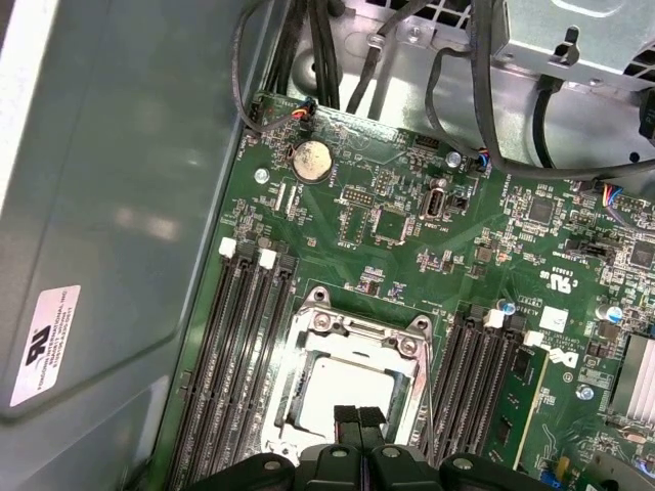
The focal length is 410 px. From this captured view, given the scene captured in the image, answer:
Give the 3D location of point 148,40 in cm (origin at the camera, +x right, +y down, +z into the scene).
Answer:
(-4.8, -5.7, 10.9)

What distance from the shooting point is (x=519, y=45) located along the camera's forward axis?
13.1cm

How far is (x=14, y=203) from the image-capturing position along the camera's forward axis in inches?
2.83

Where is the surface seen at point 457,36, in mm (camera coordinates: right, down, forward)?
(72, -119, 222)

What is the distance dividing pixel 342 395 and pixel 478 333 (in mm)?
76

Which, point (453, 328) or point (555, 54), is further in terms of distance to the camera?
point (453, 328)

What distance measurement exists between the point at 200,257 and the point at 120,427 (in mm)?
84

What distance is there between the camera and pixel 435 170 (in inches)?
8.37

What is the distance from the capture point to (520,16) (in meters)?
0.130

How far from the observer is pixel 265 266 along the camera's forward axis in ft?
0.652

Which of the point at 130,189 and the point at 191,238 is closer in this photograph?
the point at 130,189

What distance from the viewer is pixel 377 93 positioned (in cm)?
22.8

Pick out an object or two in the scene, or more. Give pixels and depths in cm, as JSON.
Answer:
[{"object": "cpu cover", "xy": [365, 329], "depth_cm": 20.7}]

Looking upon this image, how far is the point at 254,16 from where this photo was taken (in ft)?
0.613

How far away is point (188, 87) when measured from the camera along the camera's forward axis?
0.471ft

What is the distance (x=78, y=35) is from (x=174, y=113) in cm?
6.2

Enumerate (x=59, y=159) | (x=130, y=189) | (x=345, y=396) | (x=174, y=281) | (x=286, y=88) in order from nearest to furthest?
1. (x=59, y=159)
2. (x=130, y=189)
3. (x=174, y=281)
4. (x=345, y=396)
5. (x=286, y=88)

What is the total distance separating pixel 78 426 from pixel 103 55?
4.58 inches
